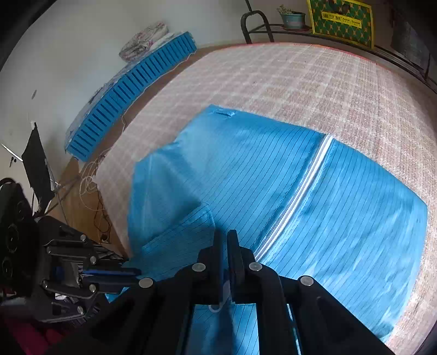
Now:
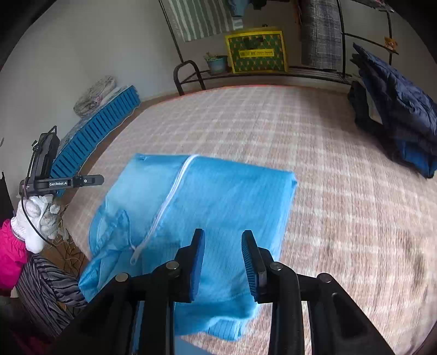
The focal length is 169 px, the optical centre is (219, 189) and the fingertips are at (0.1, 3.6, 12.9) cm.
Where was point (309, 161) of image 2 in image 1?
[431, 191]
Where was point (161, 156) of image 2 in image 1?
[252, 115]
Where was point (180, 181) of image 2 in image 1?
[314, 176]
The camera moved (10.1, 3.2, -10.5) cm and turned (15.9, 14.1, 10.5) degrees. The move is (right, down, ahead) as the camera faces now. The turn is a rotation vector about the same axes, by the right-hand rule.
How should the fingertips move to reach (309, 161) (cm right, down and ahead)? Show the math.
Match in image 1: (431, 191)
Lens distortion: too large to triangulate
Depth by eye ≈ 24.8 cm
Right of the camera ≈ 14.8 cm
Down from the camera ≈ -4.6 cm
Offset = (right, down, depth) - fingertips = (14.8, -4.6, 24.8) - (0.1, 3.6, 12.9) = (14.7, -8.2, 11.9) cm
If I closed now, would that point be between the fingertips? no
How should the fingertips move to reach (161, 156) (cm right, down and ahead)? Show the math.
Match in image 1: (252, 115)
Lens distortion: too large to triangulate
Depth by eye ≈ 30.7 cm
Right of the camera ≈ -11.2 cm
Down from the camera ≈ -6.5 cm
Offset = (right, down, depth) - fingertips = (-11.2, -6.5, 30.7) - (0.1, 3.6, 12.9) = (-11.3, -10.1, 17.8) cm
If I closed now, would that point be between the fingertips? no
